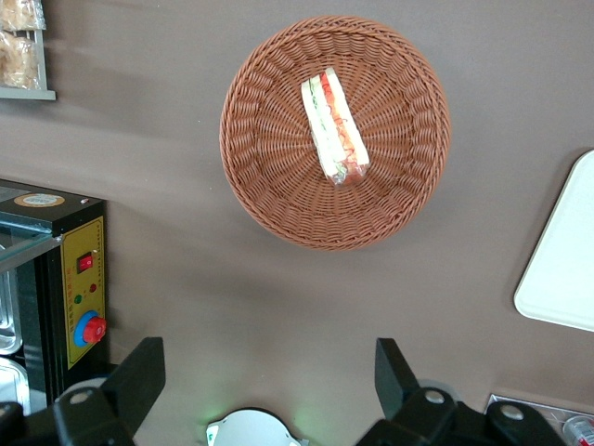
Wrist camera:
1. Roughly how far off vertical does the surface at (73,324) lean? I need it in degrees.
7
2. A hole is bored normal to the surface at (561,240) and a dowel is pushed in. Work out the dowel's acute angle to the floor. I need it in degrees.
89
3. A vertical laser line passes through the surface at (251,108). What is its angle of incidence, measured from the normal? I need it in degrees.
58
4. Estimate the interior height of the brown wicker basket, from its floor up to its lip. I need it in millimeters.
44
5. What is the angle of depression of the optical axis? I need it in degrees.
71
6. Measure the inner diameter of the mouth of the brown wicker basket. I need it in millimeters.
275
